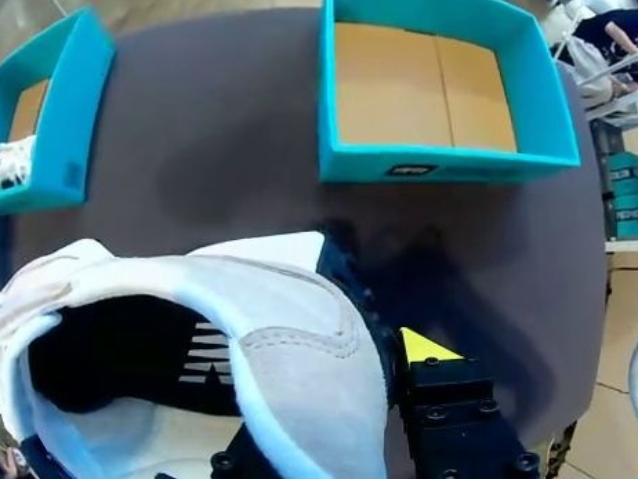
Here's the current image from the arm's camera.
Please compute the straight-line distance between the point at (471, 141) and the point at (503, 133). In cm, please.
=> about 8.3 centimeters
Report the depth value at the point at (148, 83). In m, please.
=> about 0.379 meters
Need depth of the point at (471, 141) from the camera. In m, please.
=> about 0.414 meters
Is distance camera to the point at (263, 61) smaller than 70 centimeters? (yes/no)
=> yes
